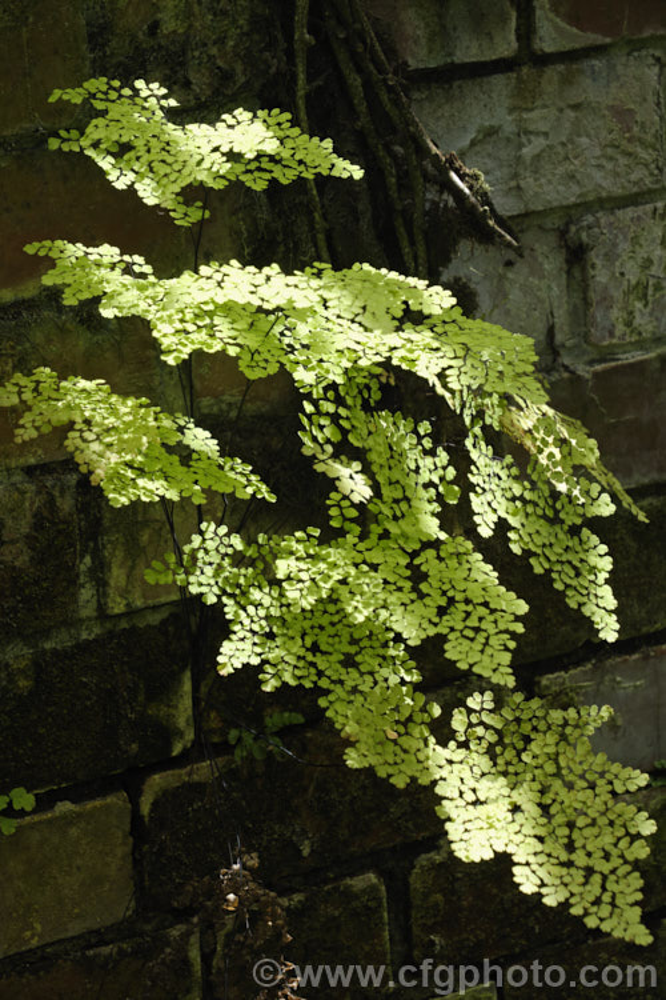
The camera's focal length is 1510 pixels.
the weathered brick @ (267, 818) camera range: 42.4 inches
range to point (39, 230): 38.1 inches
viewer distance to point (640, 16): 41.4 inches
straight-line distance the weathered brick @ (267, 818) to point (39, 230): 17.2 inches
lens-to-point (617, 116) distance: 41.6 inches
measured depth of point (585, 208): 42.2 inches
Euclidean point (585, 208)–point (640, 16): 5.4 inches
